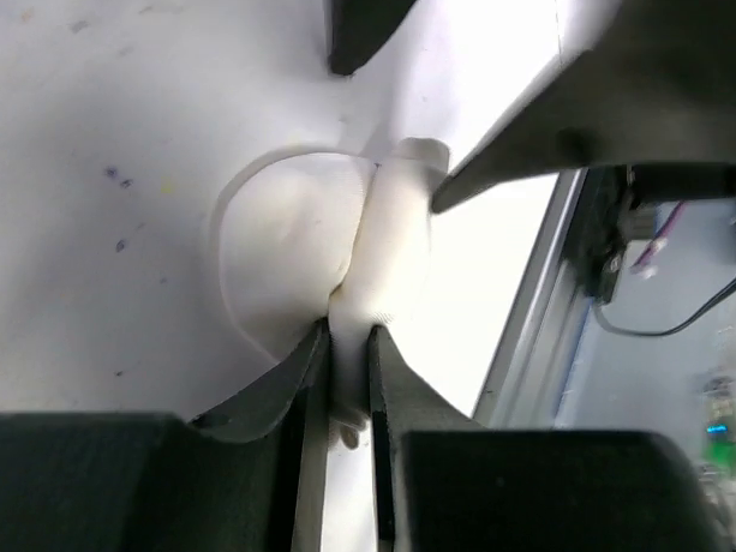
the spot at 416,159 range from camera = 6 inches.
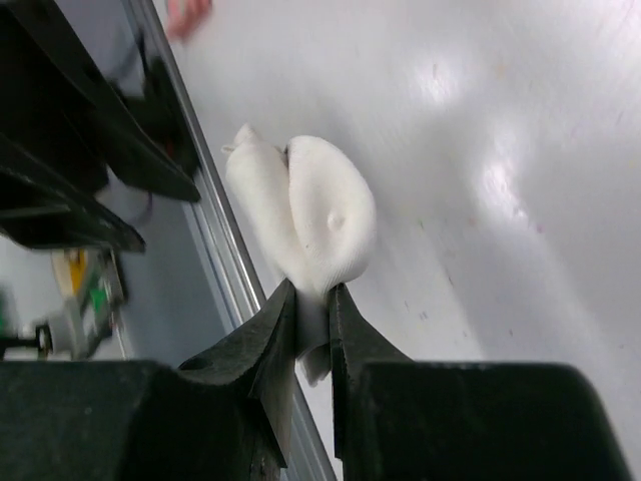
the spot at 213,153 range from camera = 19 inches.
